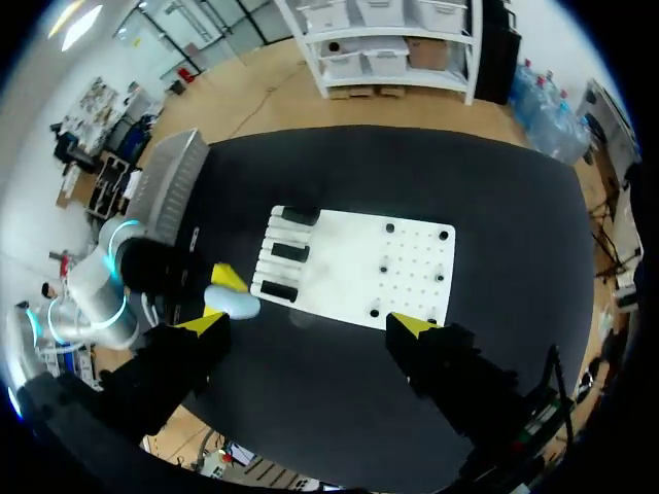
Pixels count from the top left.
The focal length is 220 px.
### What's the minimum gripper opening that fits around the white board in centimetres? Number only.
15.8

### how far away is the black stands @ [291, 252] from the grey plastic box @ [170, 180]
Answer in centimetres. Number only.
35.4

### Do you think the grey plastic box or the black stands is closer to the camera?
black stands

